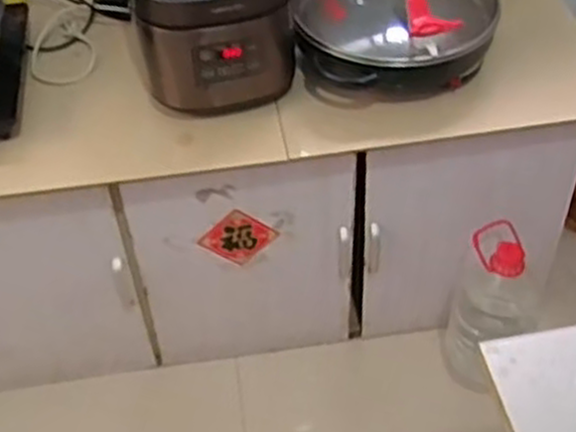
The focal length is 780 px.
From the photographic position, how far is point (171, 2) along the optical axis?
123.7 centimetres

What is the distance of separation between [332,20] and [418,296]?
646mm

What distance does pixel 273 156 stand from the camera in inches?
52.66

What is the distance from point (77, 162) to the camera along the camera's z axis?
1374 millimetres

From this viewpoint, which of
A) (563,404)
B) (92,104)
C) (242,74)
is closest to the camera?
(563,404)

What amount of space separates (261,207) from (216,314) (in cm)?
34.1

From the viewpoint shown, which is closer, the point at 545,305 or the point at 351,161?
the point at 351,161

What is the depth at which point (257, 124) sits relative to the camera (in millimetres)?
1362

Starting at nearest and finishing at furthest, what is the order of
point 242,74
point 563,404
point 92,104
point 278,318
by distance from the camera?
point 563,404, point 242,74, point 92,104, point 278,318

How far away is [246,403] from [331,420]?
18.8 centimetres

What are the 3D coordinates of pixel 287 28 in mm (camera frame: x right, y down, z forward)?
(-1, -308, 1274)

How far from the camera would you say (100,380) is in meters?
1.771

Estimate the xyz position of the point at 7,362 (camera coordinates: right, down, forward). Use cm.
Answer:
(-60.8, 31.8, 173.4)

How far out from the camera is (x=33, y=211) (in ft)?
4.621

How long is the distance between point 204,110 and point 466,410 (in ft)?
2.756

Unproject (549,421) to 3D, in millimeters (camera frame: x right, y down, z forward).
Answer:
(259, 203, 770)

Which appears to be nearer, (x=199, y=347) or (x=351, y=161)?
(x=351, y=161)

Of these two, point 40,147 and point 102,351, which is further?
point 102,351

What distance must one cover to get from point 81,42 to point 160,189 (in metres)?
0.379

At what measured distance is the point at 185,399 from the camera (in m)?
1.745

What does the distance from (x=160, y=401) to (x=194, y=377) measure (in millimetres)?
88

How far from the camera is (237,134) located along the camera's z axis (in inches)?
53.34

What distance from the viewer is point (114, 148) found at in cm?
138.2
